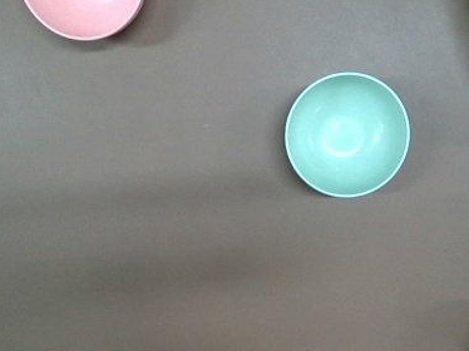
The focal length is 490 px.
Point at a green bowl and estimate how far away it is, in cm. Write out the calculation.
Position in the image: (349, 119)
Endpoints: (303, 178), (391, 90)
Span in the image = sqrt((391 - 303)**2 + (178 - 90)**2) = 124 px
Actual span ~ 13.6 cm
Depth = focal length * actual span / span in the image = 490 * 13.6 / 124 = 53.7 cm
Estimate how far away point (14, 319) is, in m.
0.630
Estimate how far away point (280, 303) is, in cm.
62.1
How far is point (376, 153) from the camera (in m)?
0.561
